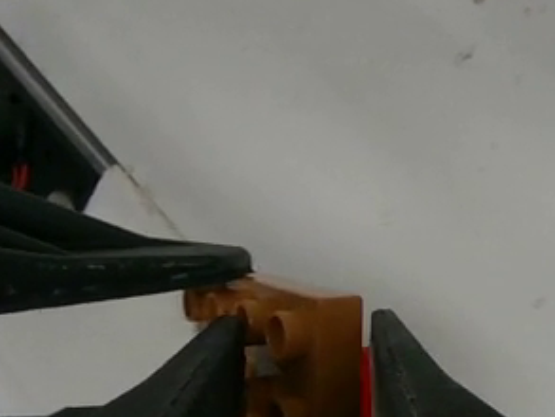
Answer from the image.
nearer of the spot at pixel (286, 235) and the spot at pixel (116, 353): the spot at pixel (286, 235)
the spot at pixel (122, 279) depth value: 6.1 inches
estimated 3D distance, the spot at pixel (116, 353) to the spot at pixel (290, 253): 6.0 inches
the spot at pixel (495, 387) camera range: 13.3 inches
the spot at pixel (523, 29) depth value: 13.2 inches
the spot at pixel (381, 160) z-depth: 14.9 inches
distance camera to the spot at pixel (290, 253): 16.2 inches
